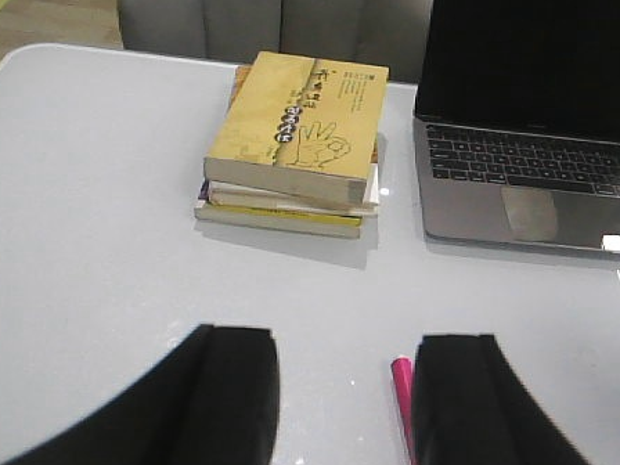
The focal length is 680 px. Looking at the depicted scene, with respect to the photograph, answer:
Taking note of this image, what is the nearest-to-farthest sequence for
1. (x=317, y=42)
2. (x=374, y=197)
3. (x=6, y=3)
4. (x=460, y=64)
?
(x=374, y=197), (x=460, y=64), (x=317, y=42), (x=6, y=3)

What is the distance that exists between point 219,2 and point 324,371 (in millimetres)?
719

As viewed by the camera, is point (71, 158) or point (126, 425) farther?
point (71, 158)

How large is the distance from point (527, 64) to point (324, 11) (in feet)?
1.43

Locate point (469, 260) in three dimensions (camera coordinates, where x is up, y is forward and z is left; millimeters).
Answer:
(-26, 620, -148)

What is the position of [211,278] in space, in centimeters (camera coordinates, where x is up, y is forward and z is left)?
(-3.9, 57.8, 8.3)

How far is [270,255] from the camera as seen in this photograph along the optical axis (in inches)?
23.77

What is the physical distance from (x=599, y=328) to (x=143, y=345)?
1.233ft

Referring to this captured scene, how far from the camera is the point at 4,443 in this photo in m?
0.46

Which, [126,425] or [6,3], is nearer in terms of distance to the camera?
[126,425]

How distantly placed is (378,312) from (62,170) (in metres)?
0.33

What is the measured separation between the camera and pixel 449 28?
0.73 m

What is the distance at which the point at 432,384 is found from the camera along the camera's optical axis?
98 mm

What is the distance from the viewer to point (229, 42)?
3.561 feet

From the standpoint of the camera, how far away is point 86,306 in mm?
545

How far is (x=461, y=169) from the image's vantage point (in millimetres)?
712

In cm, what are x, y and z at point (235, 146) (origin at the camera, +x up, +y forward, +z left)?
(7.8, 61.5, 6.6)

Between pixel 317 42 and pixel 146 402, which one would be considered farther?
pixel 317 42

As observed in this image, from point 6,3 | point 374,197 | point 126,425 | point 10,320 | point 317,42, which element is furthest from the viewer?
point 6,3

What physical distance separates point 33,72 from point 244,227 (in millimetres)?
347

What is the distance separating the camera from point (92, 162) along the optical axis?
0.68 metres

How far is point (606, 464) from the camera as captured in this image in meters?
0.47

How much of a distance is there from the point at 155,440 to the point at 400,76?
1043mm
